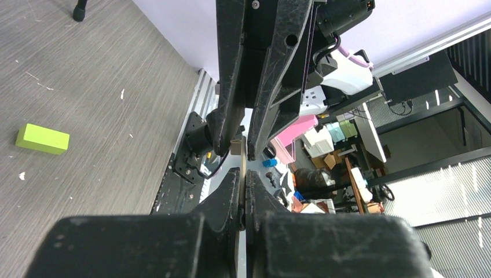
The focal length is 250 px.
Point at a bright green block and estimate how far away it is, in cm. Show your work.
Pixel: (38, 138)
Edge pixels: (40, 150), (45, 128)
Size in pixels = sqrt((45 - 40)^2 + (150 - 128)^2) = 23 px
Actual size ≈ 3.1 cm
Depth = focal length * actual size / size in pixels = 250 * 3.1 / 23 = 33.7 cm
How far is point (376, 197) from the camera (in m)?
3.339
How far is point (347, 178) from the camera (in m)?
3.285
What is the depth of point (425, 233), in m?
3.314
